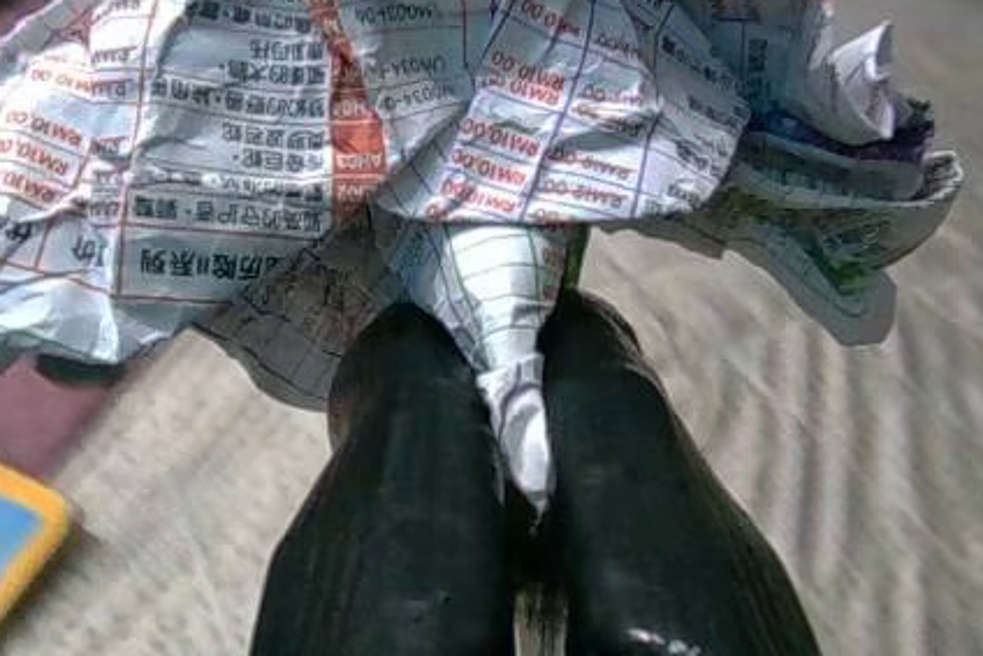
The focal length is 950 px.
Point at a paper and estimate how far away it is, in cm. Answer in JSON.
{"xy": [346, 75], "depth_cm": 9.6}
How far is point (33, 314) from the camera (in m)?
0.091
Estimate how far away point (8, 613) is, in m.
0.480
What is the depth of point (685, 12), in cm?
10.3
